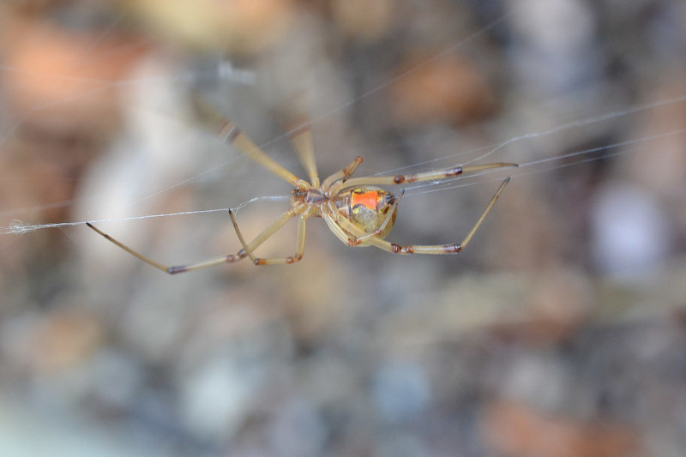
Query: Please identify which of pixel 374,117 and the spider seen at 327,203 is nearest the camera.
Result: The spider seen at 327,203.
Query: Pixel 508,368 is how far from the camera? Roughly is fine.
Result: 3 in.
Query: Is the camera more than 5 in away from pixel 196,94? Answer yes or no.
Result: No.
